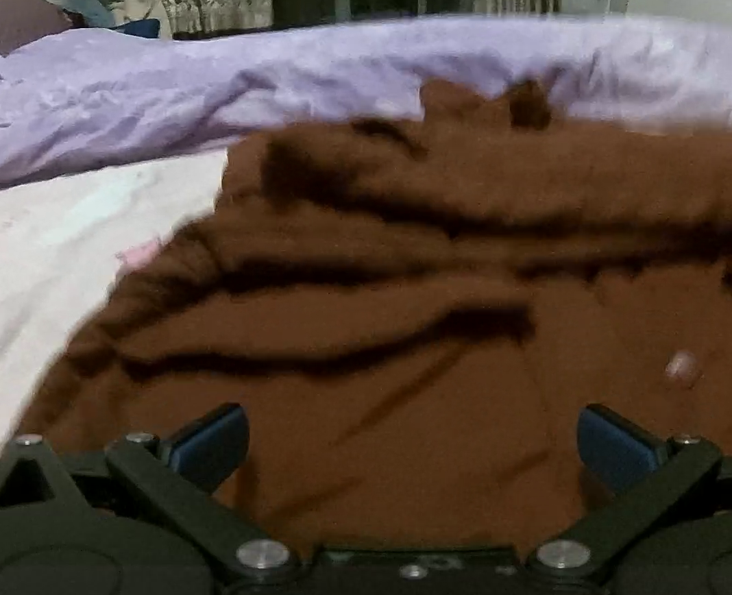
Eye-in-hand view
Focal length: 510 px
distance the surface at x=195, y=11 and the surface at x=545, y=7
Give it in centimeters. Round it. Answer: 173 cm
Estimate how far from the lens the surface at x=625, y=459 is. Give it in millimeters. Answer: 99 mm
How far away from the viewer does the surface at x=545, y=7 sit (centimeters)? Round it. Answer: 221 cm
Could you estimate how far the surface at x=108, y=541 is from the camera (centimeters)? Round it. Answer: 6 cm
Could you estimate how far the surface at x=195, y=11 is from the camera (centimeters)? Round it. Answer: 204 cm
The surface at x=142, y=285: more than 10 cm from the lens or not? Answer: Yes
